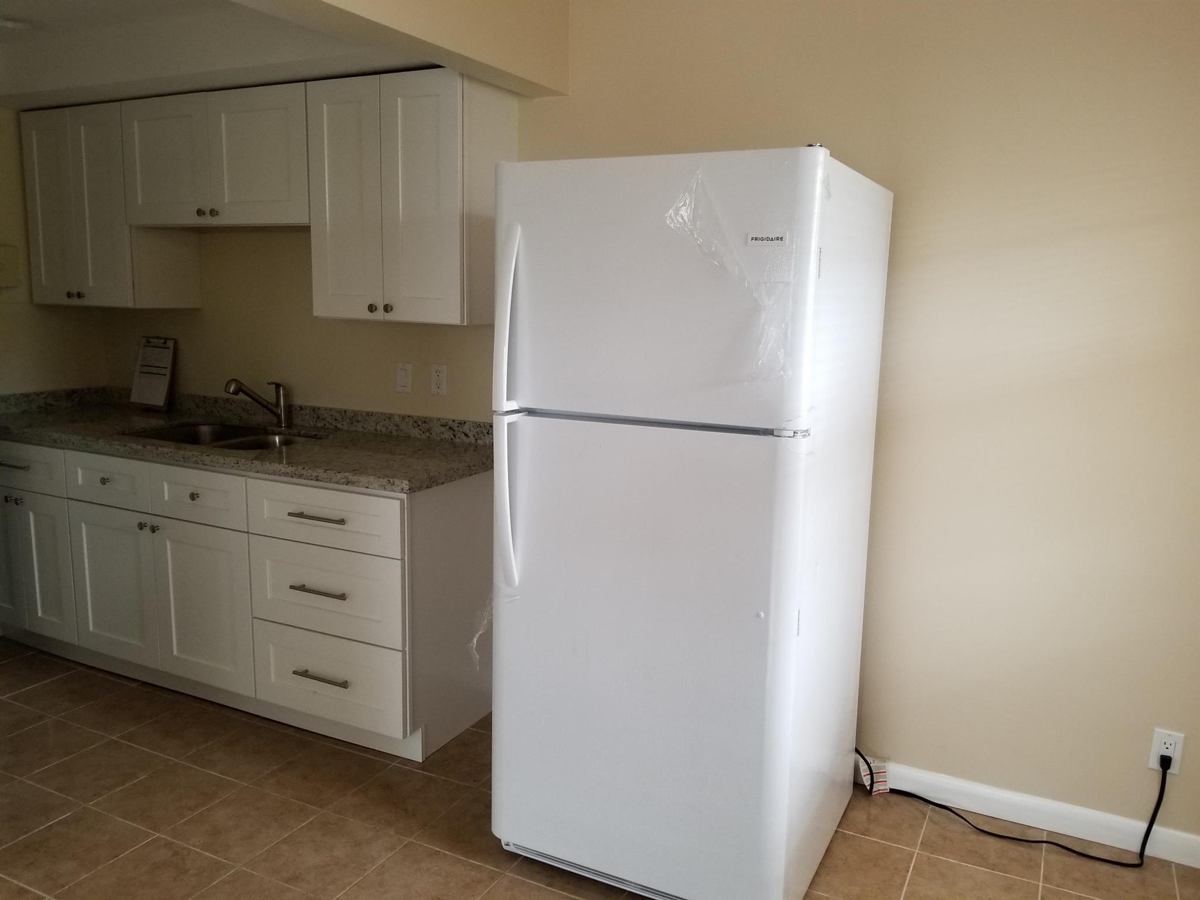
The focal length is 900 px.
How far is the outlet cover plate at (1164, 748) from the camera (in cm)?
234.3
